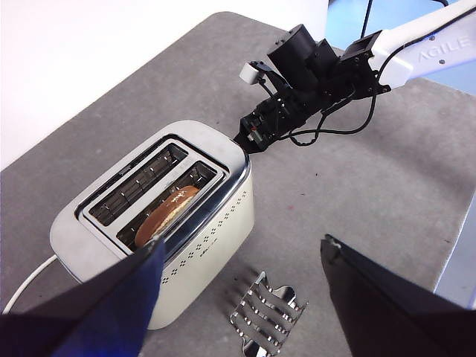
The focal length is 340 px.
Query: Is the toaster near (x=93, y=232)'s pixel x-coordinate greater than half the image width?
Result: no
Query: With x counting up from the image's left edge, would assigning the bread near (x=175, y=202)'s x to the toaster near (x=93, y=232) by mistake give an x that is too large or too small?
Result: too large
